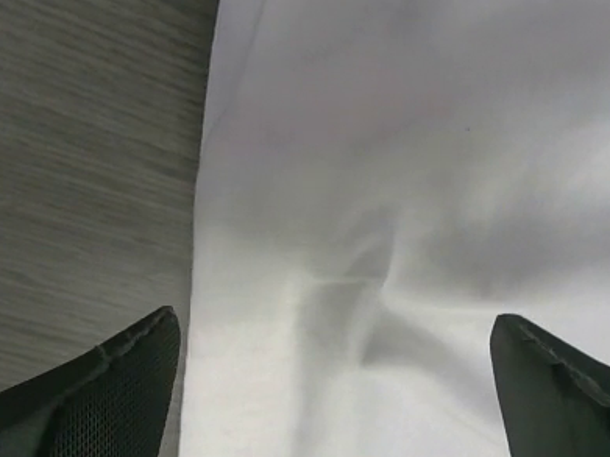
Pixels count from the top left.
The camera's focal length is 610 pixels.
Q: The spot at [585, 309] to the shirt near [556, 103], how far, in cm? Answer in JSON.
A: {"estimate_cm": 7.1}
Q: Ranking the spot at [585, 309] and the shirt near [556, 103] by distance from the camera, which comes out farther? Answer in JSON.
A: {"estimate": "spot at [585, 309]"}
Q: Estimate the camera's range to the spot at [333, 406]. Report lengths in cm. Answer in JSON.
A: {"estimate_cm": 19.9}
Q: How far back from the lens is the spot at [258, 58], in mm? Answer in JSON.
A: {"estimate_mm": 130}
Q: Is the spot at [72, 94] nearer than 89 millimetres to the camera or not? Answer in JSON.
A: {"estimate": false}
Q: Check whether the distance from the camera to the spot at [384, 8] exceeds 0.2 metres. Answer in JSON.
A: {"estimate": false}
